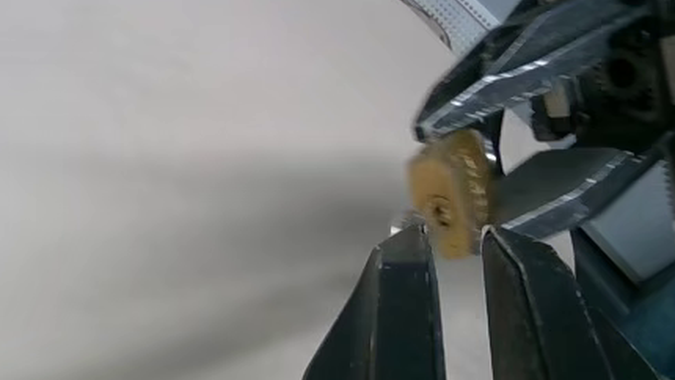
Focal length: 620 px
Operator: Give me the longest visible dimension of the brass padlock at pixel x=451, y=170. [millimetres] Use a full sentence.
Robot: The length of the brass padlock at pixel x=451, y=170 is about 26 millimetres.
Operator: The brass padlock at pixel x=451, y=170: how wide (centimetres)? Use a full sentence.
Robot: The brass padlock at pixel x=451, y=170 is approximately 1.7 centimetres in width.
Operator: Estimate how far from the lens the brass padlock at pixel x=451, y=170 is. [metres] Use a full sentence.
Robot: Along the camera's viewing axis, the brass padlock at pixel x=451, y=170 is 0.127 metres out.
